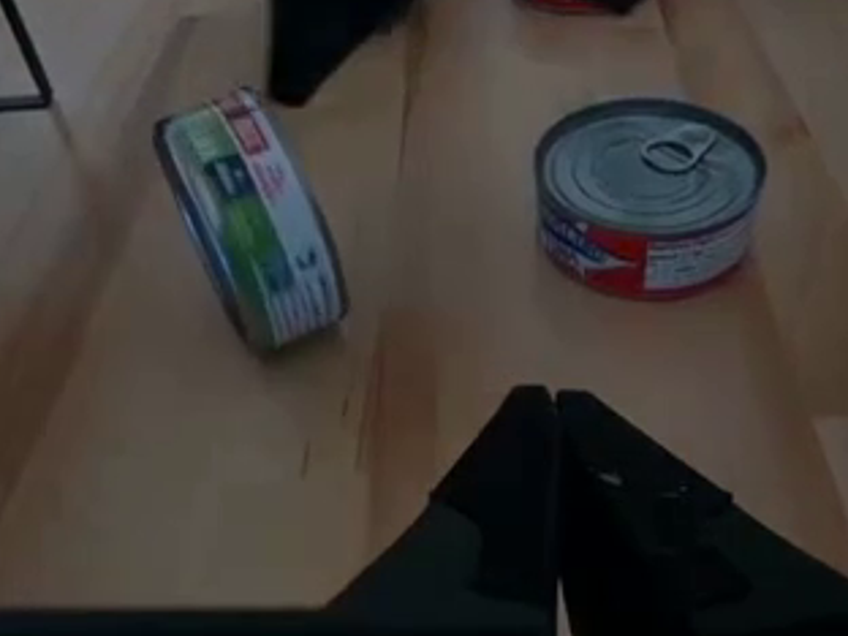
Give me the depth of the green-labelled tin near x=254, y=224.
Answer: 26 cm
To grasp the green-labelled tin near x=254, y=224, what opening width is needed?
Answer: 4 cm
how long the green-labelled tin near x=254, y=224 is?
Answer: 8 cm
